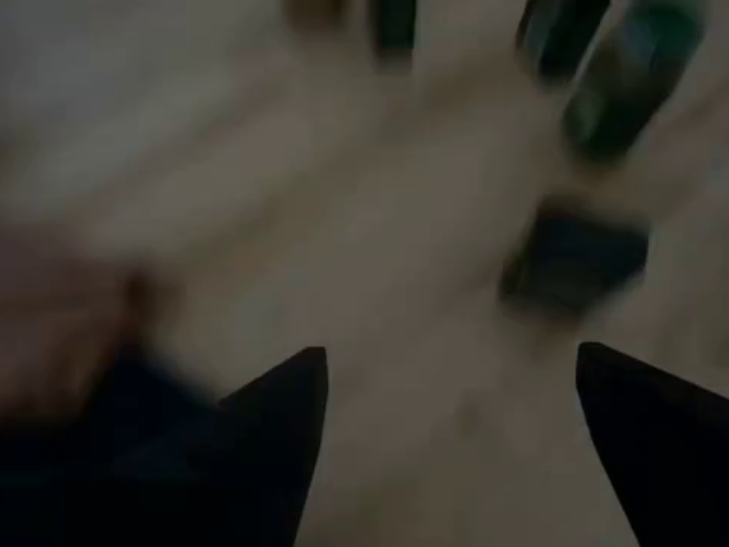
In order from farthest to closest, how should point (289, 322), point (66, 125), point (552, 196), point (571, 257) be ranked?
point (66, 125) → point (552, 196) → point (289, 322) → point (571, 257)

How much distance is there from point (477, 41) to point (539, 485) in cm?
34.1

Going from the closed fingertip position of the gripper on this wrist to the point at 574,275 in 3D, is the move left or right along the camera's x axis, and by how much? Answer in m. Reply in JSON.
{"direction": "right", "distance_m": 0.084}

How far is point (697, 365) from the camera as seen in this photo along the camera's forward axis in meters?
0.290

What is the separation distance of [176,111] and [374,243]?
18.6cm

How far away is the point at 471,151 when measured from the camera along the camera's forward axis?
360mm

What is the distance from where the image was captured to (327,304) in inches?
12.46

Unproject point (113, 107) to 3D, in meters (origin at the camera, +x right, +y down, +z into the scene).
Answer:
(-0.188, -0.125, 0.386)

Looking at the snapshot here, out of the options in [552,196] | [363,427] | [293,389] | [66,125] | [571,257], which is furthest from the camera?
[66,125]

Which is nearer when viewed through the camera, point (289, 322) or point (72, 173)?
point (289, 322)

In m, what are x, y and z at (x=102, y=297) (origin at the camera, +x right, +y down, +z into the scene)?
(-0.150, 0.014, 0.296)

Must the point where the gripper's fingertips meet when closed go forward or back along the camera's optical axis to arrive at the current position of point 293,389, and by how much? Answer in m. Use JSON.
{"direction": "back", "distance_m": 0.027}

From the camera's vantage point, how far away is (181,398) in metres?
0.290

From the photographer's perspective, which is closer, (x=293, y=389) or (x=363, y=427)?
(x=293, y=389)

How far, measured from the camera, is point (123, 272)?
318 mm

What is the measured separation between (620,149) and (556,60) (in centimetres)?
8.3

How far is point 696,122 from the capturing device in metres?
0.364

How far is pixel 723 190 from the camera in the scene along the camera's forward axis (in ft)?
1.114

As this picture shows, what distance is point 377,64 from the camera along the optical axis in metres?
0.395

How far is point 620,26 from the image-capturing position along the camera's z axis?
276 mm

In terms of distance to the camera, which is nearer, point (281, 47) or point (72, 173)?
point (72, 173)

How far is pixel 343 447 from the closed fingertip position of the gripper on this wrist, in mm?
194

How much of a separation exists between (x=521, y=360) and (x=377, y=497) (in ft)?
0.384

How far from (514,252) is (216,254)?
198mm

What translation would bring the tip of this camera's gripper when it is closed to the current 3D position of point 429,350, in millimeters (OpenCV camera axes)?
(20, 28, 194)

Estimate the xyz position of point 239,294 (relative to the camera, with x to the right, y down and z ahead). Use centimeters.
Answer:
(-7.9, 1.3, 32.2)

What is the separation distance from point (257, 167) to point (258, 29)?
13.7 cm
